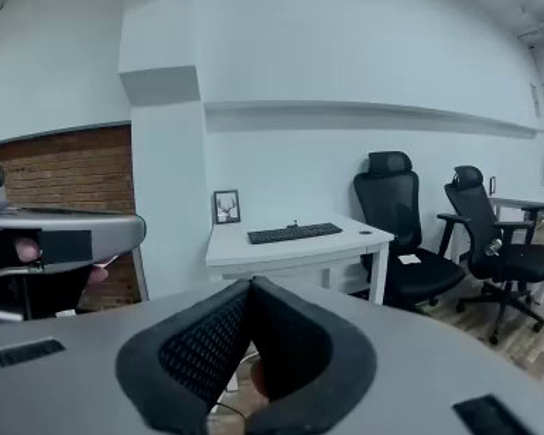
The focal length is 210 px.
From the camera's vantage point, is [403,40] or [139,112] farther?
[403,40]

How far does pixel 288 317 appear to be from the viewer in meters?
0.088

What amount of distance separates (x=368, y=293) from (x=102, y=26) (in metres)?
2.752

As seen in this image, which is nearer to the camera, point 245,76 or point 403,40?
point 245,76

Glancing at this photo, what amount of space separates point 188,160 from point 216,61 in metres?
0.607

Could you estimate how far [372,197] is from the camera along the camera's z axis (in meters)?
1.400

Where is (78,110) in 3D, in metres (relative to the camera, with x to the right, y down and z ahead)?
(-1.188, -0.595, 0.898)

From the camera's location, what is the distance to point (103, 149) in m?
1.099

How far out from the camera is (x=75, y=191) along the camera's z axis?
1118 mm

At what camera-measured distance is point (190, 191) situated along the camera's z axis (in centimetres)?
108.2

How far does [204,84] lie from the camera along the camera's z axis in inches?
39.48

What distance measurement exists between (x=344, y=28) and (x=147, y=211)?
1.741 metres

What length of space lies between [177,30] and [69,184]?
1.228m

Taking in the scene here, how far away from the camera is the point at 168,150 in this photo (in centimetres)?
101.9

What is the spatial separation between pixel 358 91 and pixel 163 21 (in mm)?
1245

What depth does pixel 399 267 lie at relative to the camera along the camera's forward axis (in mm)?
1239

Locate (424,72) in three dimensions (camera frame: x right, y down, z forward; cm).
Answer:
(127.1, -108.9, 127.8)

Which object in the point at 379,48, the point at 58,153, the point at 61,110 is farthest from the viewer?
the point at 379,48

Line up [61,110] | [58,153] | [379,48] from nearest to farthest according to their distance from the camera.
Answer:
[61,110] → [58,153] → [379,48]

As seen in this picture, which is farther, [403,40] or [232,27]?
[403,40]

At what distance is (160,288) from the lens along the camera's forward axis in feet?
3.806

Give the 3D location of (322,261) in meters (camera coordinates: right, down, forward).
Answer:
(0.207, 0.185, 0.884)

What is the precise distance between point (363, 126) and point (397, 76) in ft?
1.524
